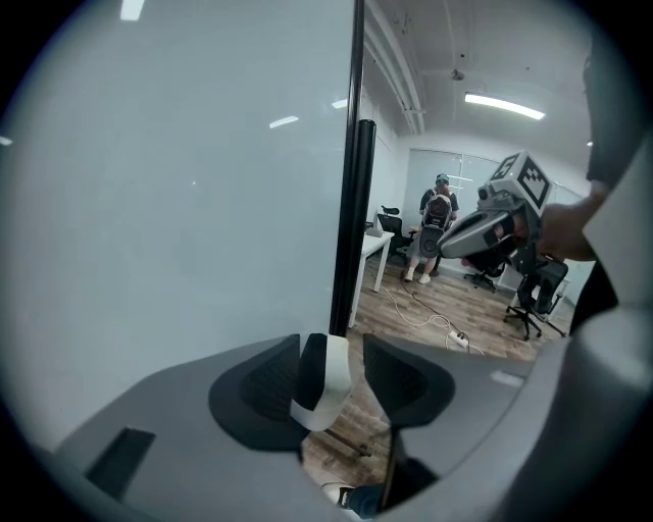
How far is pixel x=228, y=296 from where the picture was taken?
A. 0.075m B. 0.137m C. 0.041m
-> A. 0.075m
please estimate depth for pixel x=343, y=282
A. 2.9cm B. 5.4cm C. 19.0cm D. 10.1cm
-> C. 19.0cm
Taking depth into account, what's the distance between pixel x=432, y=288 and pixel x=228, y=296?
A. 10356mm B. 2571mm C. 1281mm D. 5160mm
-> B. 2571mm
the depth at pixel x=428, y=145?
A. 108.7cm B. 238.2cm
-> B. 238.2cm
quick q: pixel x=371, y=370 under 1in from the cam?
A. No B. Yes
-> A. No
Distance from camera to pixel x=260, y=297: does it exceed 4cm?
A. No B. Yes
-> B. Yes
